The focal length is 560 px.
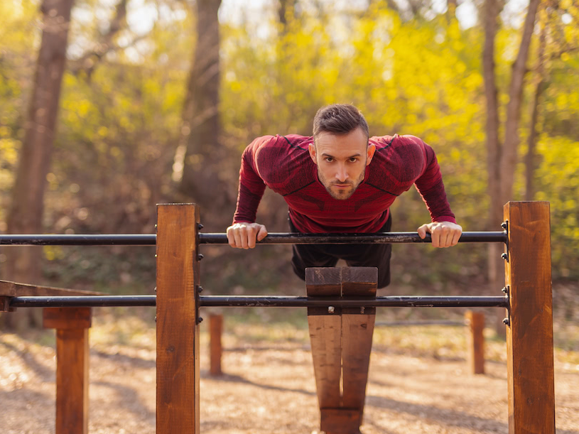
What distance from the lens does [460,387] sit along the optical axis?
5.38 meters

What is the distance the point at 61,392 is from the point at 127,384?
2606mm

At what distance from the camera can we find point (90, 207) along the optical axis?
11.5 meters

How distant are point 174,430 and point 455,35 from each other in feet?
33.7

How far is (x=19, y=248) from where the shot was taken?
308 inches

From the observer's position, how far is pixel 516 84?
25.0 ft

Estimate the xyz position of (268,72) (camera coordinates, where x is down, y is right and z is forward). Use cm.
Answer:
(-268, -40, 1046)

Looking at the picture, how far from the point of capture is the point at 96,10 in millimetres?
11342

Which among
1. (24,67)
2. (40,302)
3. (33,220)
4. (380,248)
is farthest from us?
(24,67)

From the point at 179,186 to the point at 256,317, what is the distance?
319cm

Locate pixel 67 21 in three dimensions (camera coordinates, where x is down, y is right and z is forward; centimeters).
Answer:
(-275, -312, 774)

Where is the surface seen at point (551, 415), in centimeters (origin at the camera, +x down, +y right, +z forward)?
(74, 97, 215)

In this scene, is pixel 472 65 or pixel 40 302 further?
pixel 472 65

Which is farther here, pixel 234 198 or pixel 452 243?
pixel 234 198

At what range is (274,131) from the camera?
10.4 meters

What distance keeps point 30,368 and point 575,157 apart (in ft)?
32.8

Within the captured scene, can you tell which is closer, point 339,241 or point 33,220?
point 339,241

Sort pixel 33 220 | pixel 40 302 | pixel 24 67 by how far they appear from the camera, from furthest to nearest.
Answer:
pixel 24 67 → pixel 33 220 → pixel 40 302

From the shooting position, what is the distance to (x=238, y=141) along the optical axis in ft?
35.4

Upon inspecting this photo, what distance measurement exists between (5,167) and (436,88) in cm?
897

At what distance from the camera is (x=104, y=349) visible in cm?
729

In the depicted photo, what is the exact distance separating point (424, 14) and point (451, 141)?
11.5ft

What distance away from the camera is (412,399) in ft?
16.2
